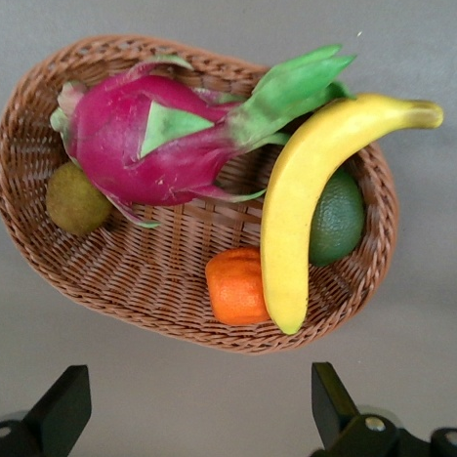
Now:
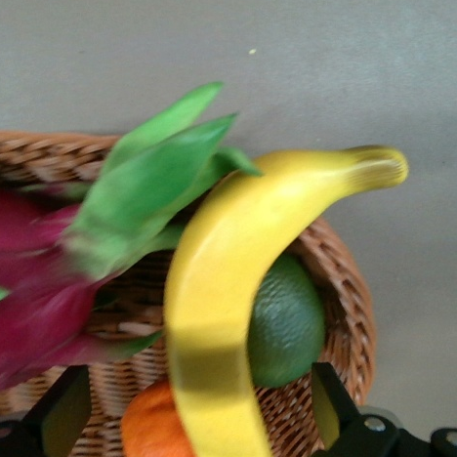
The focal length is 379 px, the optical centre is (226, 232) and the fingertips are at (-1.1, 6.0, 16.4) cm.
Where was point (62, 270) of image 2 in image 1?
[224, 135]
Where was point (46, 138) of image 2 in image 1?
[221, 59]
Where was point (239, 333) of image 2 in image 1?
[314, 197]
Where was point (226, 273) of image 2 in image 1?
[318, 156]
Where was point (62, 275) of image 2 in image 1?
[222, 138]
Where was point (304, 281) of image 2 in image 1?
[356, 194]
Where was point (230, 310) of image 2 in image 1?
[314, 180]
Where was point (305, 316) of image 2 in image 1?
[351, 216]
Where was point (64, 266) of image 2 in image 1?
[225, 132]
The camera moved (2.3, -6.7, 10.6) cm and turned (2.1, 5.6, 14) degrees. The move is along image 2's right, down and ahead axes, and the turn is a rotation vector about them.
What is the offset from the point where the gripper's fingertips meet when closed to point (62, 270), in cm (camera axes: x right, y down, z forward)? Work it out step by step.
In image 1: (224, 135)
Lens distortion: small
Without the rotation = (224, 135) rotated by (-2.1, -5.6, -14) degrees = (166, 157)
Disparity in y = 157 - 270 = -113 px
Pixels from centre = 157 - 232 = -75 px
Depth = (focal length * move down - pixels from centre * move ahead) / disparity = (379 * (-6.7) - (-75) * 10.6) / (-113) = (-2539.3 - (-795)) / (-113) = -1744.3 / (-113) = 15.4 cm
Right of the camera = (x - centre x) * depth / focal length = (62 - 226) * 15.4 / 379 = -6.7 cm
Down from the camera = (y - centre y) * depth / focal length = (270 - 232) * 15.4 / 379 = 1.5 cm
Offset = (right, down, depth) - fingertips = (-6.7, 1.5, 15.4) - (-1.1, 6.0, 16.4) = (-5.6, -4.5, -1.0) cm
Is that point where the fingertips would close? no
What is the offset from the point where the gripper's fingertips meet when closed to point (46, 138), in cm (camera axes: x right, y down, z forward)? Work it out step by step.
In image 1: (221, 59)
Lens distortion: small
Without the rotation = (221, 59) rotated by (-2.1, -5.6, -14) degrees = (145, 84)
Disparity in x = 145 - 46 = 99 px
Pixels from centre = 145 - 226 = -81 px
Depth = (focal length * move right - pixels from centre * move ahead) / disparity = (379 * 2.3 - (-81) * 10.6) / 99 = (871.7 - (-858.6)) / 99 = 1730.3 / 99 = 17.5 cm
Right of the camera = (x - centre x) * depth / focal length = (46 - 226) * 17.5 / 379 = -8.3 cm
Down from the camera = (y - centre y) * depth / focal length = (138 - 232) * 17.5 / 379 = -4.3 cm
Offset = (right, down, depth) - fingertips = (-8.3, -4.3, 17.5) - (-1.1, 6.0, 16.4) = (-7.2, -10.3, 1.1) cm
Is that point where the fingertips would close? no
